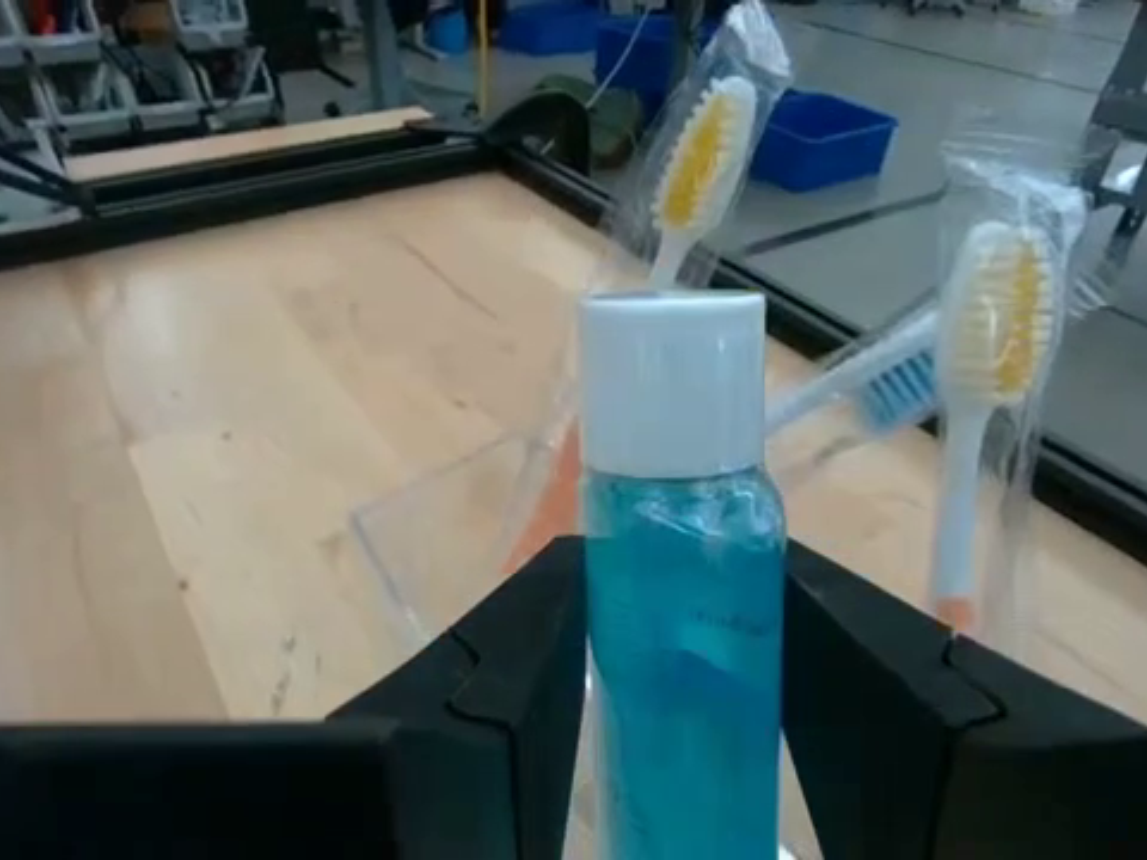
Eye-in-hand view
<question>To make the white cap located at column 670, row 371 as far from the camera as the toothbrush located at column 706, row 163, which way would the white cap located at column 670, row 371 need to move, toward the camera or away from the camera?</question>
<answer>away from the camera</answer>
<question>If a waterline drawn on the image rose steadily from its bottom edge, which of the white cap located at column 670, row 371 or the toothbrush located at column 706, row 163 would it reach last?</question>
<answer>the toothbrush</answer>
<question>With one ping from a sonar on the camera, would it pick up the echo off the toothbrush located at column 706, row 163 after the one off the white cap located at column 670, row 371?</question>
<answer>yes</answer>
